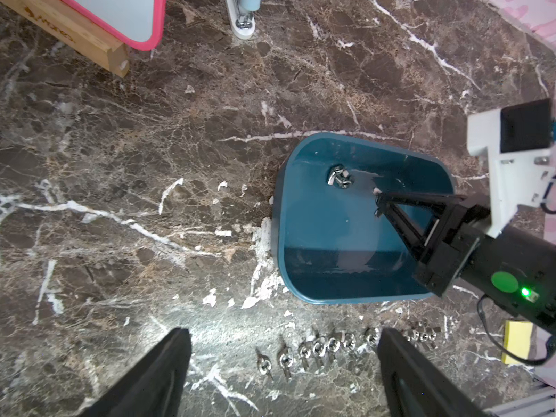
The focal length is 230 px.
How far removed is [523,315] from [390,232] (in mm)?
180

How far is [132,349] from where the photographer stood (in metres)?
0.238

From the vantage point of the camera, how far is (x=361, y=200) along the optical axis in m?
0.324

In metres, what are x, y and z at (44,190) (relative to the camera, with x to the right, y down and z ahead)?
(-0.210, -0.016, 0.215)

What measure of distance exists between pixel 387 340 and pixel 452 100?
0.448 meters

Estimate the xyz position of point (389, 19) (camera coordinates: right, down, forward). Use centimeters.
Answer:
(16.7, -26.5, 34.3)

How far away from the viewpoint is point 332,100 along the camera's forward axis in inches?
12.26

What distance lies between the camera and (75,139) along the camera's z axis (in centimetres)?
22.1

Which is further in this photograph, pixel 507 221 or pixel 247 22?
pixel 247 22

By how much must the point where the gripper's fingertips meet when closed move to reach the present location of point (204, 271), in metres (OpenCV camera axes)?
(-0.083, 0.015, 0.165)

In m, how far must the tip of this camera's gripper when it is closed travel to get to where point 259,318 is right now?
0.200

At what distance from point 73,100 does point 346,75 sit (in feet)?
1.017

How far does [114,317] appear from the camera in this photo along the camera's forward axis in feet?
0.764

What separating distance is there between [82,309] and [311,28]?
39.0 centimetres

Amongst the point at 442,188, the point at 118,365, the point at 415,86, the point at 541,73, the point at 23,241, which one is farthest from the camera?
the point at 541,73

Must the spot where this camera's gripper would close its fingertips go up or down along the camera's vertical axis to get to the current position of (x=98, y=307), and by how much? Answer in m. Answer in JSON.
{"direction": "down", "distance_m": 0.039}

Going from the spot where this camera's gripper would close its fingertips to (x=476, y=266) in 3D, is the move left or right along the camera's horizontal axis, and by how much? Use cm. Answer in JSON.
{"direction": "right", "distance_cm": 15.8}

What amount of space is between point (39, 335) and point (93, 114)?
7.68 inches

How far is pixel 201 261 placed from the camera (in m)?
0.259

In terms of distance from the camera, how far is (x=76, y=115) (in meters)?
0.221

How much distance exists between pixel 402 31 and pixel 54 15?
1.352 ft

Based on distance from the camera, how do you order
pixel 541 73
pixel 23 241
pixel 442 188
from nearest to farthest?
pixel 23 241
pixel 442 188
pixel 541 73

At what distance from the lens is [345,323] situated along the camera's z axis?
32.1 centimetres

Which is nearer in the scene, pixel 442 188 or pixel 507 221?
pixel 507 221

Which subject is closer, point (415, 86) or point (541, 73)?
point (415, 86)

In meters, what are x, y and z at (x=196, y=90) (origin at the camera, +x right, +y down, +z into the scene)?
(-0.089, -0.120, 0.255)

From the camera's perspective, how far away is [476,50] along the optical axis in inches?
16.13
